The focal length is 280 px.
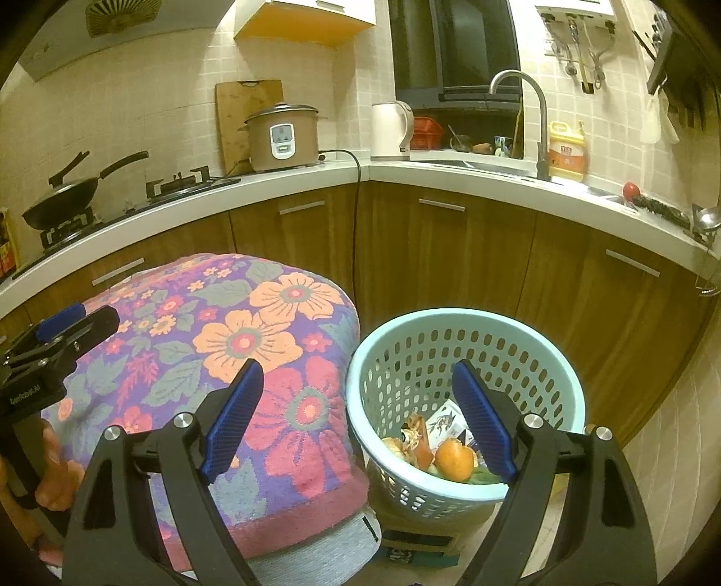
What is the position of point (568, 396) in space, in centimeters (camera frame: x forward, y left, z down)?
(23.1, -23.4, 11.6)

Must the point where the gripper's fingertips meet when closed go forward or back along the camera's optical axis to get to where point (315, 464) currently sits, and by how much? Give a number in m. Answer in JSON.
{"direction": "forward", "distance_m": 0.024}

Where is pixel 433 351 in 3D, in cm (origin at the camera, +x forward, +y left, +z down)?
(39.4, -10.7, 8.6)

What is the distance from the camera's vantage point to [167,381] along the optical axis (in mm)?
206

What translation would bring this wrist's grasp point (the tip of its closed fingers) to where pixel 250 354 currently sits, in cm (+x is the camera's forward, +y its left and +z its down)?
(10.9, 10.3, 2.0)

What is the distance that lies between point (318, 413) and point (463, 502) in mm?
134

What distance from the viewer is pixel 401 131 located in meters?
0.893

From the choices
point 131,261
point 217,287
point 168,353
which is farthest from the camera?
point 131,261

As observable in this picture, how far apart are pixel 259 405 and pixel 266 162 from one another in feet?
2.881

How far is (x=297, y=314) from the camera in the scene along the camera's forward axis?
0.288m

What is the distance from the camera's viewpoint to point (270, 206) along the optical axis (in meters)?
0.652

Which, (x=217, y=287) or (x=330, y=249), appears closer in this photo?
(x=217, y=287)

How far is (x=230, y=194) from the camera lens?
56.2 centimetres

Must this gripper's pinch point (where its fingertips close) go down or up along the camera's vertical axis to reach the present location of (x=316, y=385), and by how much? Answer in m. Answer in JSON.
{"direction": "down", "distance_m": 0.035}

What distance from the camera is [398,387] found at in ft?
1.279

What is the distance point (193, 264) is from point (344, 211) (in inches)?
19.22

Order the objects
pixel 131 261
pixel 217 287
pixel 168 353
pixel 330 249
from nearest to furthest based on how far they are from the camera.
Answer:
pixel 168 353 → pixel 217 287 → pixel 131 261 → pixel 330 249

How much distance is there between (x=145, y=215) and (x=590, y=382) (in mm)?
1106

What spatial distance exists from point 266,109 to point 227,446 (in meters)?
1.029

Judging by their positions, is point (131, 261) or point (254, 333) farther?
point (131, 261)

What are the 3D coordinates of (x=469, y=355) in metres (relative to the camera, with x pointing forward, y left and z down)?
(0.391, -0.165, 0.095)

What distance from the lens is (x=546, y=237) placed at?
0.499 meters

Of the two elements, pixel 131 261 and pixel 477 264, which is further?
pixel 477 264

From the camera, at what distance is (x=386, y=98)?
118.2 cm

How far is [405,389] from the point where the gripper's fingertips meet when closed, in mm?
299

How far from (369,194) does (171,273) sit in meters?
0.624

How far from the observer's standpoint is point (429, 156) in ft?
3.676
